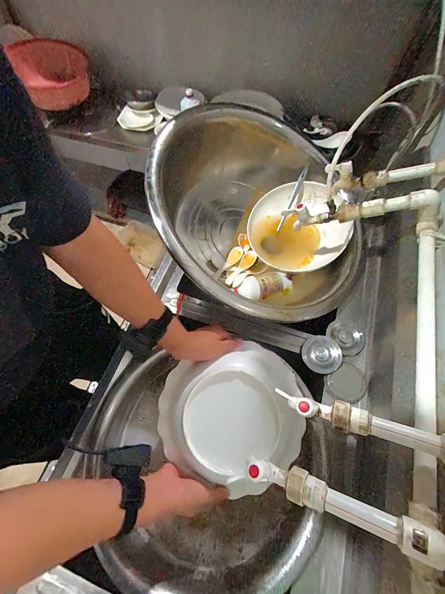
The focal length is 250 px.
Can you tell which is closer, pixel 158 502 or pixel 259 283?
pixel 158 502

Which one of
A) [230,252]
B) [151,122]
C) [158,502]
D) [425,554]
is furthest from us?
[151,122]

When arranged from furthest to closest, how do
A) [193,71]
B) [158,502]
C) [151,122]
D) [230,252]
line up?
[151,122], [193,71], [230,252], [158,502]

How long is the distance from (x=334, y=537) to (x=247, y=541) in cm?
16.1

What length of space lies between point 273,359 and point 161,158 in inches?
24.29

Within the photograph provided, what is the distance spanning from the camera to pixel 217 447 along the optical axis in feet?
1.489

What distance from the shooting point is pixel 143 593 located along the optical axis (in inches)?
16.04

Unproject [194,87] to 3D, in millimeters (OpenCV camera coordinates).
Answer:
(-106, -798, 958)

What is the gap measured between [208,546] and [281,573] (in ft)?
0.466

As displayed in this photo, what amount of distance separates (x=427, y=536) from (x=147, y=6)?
4.924 feet

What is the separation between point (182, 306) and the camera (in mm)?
645

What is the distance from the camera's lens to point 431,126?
2.117 feet

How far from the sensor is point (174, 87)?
3.467 ft

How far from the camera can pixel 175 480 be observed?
437 mm

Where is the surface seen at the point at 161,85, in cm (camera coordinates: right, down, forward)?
(-27.2, -93.4, 111.5)

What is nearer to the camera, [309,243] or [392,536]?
[392,536]

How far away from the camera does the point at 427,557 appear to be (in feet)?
0.869

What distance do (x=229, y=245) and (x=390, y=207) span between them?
40.5cm

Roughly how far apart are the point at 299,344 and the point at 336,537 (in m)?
0.340

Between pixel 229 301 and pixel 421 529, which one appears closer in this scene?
pixel 421 529

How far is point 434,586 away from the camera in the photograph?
11.48 inches

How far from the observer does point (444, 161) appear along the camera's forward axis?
51.3 centimetres

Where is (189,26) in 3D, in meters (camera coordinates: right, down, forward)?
(-0.109, -0.887, 0.826)
